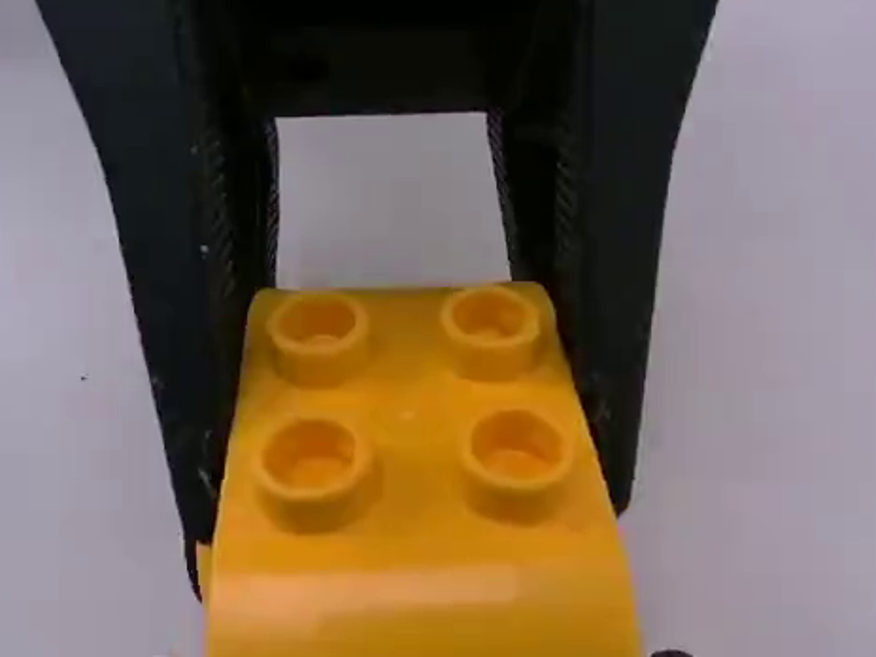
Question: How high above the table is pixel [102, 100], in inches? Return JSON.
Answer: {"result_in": 3.2}

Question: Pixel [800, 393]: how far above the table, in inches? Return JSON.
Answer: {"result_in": 0.0}

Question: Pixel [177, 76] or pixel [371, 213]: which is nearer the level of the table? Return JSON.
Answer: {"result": "pixel [371, 213]"}

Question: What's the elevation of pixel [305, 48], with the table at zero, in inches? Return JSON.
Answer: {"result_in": 2.6}

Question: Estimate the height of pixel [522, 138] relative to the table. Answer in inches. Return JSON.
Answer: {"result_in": 2.4}

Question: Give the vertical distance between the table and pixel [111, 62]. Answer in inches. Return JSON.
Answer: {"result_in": 3.3}

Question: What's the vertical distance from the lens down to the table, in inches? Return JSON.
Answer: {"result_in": 4.4}

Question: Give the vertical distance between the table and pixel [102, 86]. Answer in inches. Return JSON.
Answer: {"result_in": 3.3}

